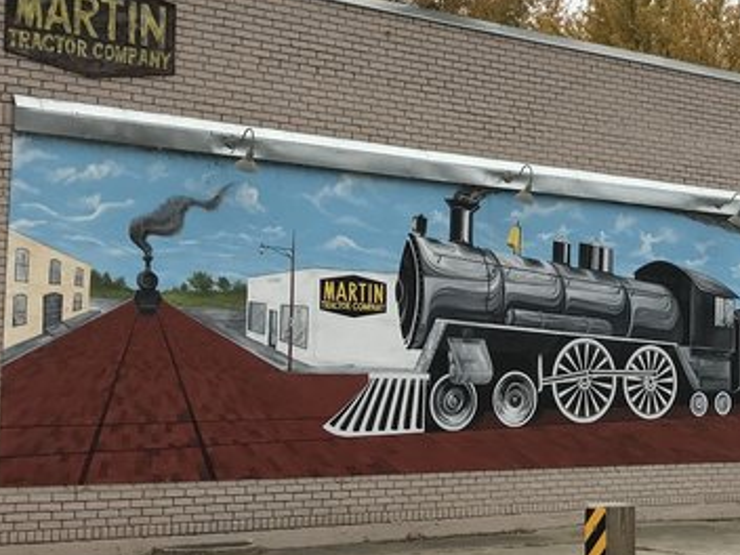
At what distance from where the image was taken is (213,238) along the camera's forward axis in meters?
14.4

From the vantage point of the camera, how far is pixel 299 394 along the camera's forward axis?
14.8 metres

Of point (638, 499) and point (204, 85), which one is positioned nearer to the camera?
point (204, 85)

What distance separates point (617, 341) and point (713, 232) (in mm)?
2101

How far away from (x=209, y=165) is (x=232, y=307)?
1.34m

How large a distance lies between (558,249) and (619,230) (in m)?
0.94

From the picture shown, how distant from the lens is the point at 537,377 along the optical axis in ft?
53.3

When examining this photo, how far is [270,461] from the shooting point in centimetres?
1458

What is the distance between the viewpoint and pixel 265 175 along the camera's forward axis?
14.7m

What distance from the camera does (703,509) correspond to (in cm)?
1760

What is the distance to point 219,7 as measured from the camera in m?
14.6

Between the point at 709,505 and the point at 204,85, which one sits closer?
the point at 204,85

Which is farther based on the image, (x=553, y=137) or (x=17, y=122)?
(x=553, y=137)

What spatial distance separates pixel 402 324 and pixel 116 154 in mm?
3380

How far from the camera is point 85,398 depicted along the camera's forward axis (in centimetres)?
1356

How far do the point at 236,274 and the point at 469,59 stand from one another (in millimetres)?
3704

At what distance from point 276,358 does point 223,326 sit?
62 centimetres

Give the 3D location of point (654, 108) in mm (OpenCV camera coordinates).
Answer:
(3329, -1984, 17704)

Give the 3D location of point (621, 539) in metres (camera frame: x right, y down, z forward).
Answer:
(1.32, 1.38, 8.03)

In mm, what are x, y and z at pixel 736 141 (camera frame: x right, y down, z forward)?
(4477, -1658, 18387)

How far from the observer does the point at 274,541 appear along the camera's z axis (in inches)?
572
